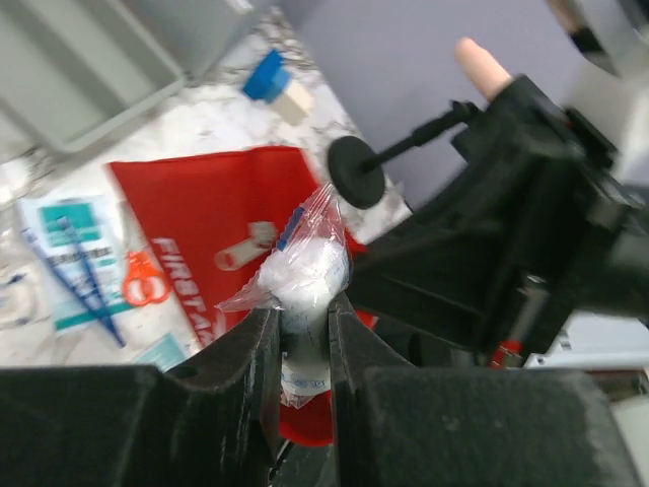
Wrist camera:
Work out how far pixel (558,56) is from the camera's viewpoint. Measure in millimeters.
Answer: 492
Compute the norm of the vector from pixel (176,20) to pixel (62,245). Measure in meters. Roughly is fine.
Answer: 0.23
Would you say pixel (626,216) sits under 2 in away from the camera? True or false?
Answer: false
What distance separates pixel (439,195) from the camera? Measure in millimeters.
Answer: 178
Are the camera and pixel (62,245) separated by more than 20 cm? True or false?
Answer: true
